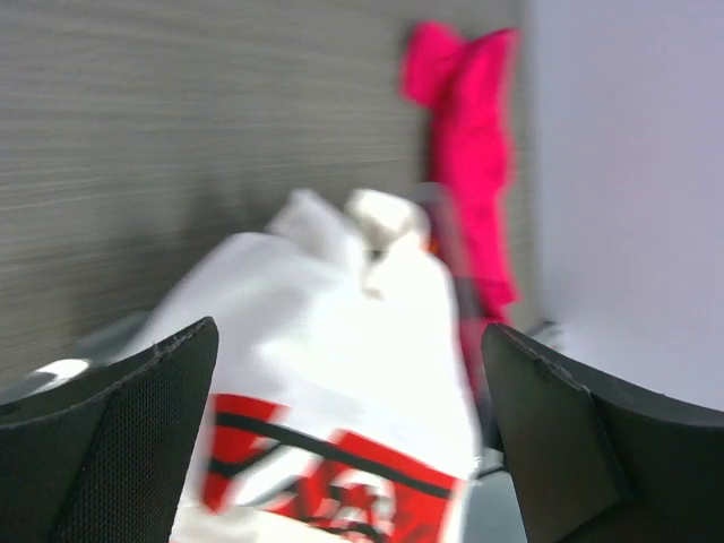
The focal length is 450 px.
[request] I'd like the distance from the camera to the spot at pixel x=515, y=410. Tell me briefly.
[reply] Its depth is about 120 millimetres.
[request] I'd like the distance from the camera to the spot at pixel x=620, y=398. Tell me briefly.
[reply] Its depth is about 81 millimetres.
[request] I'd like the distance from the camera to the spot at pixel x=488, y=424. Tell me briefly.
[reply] Its depth is about 558 millimetres.
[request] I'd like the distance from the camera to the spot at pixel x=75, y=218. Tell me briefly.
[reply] Its depth is about 302 millimetres.
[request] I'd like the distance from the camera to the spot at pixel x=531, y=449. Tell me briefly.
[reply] Its depth is about 109 millimetres.
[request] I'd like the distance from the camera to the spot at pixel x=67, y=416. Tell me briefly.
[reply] Its depth is about 71 millimetres.
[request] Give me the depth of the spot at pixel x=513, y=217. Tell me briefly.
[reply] 732 millimetres or so.
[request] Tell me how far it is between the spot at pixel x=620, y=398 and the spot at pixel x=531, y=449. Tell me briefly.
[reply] About 35 millimetres, straight-line.
